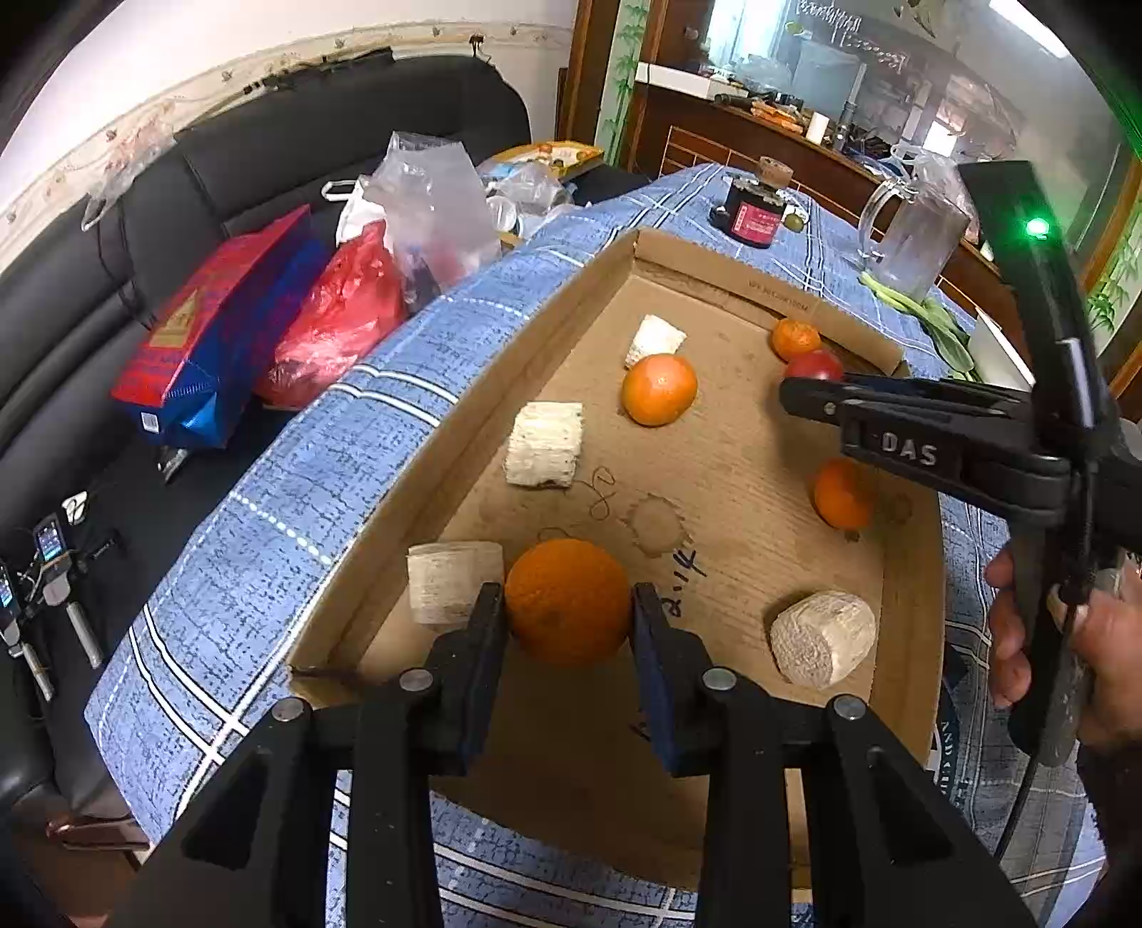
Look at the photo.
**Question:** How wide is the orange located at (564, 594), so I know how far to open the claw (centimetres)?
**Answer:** 3.2

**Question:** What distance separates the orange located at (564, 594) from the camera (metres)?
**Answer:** 0.107

